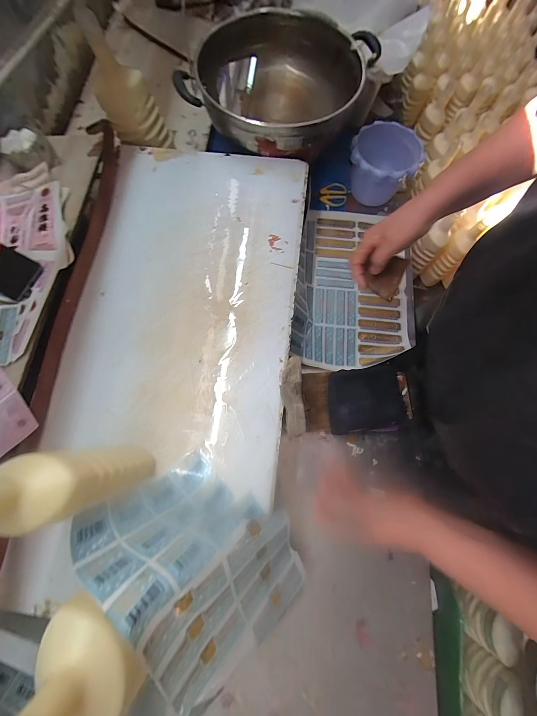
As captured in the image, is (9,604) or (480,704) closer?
(9,604)

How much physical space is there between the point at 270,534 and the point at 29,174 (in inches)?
29.41

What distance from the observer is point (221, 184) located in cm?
52.9

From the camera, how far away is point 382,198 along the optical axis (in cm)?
66.8

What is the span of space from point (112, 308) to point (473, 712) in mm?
1058

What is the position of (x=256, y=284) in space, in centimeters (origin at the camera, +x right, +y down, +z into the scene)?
(-2.1, -12.9, 49.4)

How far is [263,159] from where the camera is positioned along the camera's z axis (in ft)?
1.815

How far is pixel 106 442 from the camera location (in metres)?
0.426

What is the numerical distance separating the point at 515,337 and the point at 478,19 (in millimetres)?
1570

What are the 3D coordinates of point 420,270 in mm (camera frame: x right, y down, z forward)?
(467, -270, 865)

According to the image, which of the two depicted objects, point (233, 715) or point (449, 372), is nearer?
point (449, 372)

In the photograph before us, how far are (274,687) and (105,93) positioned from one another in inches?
40.93

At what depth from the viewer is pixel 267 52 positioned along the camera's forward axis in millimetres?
620

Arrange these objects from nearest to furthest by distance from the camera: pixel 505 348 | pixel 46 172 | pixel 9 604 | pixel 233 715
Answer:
pixel 505 348 < pixel 9 604 < pixel 233 715 < pixel 46 172

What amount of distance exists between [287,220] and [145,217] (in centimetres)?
26.2

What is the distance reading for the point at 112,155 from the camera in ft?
1.814

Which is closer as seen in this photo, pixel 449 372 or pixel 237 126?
pixel 449 372

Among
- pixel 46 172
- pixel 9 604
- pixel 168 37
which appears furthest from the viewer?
pixel 168 37

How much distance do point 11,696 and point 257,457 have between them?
0.466 metres

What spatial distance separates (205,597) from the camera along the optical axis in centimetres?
30.5

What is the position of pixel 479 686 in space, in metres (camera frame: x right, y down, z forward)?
(0.417, 0.648, 0.556)

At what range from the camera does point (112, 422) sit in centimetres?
43.5

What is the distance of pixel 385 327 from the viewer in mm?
613
